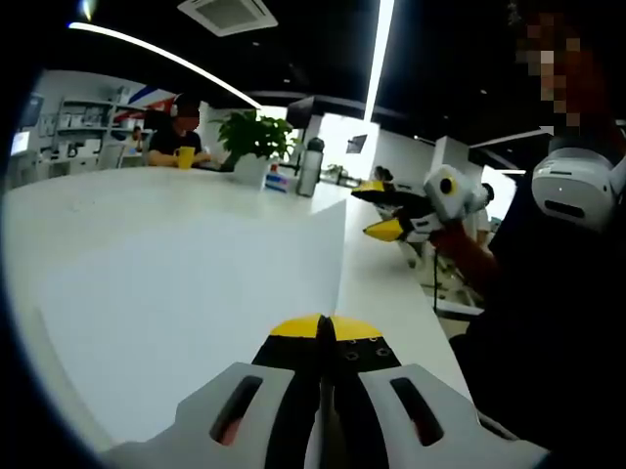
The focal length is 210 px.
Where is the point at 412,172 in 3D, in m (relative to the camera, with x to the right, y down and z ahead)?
(2.340, -1.469, 4.884)

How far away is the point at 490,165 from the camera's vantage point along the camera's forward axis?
3.86 meters

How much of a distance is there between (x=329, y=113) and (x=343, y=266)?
225.86 inches

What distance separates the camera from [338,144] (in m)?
5.10

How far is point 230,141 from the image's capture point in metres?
0.69

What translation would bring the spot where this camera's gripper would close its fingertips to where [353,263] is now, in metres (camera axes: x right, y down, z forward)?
(0.047, -0.001, 0.167)

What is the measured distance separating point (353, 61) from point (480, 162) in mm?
3925

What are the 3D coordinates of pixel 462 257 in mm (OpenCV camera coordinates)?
(272, 56, 333)

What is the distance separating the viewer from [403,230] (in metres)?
0.25

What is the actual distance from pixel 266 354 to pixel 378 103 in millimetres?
5069

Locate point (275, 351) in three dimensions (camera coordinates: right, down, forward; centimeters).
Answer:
(-2.1, 5.5, 7.9)

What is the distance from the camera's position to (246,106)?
15.959 feet

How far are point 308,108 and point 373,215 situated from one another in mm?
1686

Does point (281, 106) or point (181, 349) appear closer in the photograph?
point (181, 349)

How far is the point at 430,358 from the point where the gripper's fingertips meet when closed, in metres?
0.11

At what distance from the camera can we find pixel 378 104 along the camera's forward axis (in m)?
4.04

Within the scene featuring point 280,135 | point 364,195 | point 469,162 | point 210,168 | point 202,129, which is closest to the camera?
point 364,195

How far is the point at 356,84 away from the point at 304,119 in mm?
2562

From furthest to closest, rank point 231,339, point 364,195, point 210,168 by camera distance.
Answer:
point 210,168
point 364,195
point 231,339

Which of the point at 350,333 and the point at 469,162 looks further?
the point at 469,162

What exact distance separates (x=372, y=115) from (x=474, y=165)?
2995mm

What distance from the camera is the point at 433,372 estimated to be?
11.2 cm

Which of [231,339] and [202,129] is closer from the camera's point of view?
[231,339]

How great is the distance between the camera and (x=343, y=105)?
4545 millimetres

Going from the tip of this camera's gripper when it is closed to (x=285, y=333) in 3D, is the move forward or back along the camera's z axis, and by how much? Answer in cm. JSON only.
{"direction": "back", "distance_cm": 3.1}

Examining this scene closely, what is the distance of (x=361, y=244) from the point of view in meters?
0.38

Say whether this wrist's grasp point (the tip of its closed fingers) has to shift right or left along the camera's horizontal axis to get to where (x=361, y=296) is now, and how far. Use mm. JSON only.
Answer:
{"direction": "right", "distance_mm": 44}
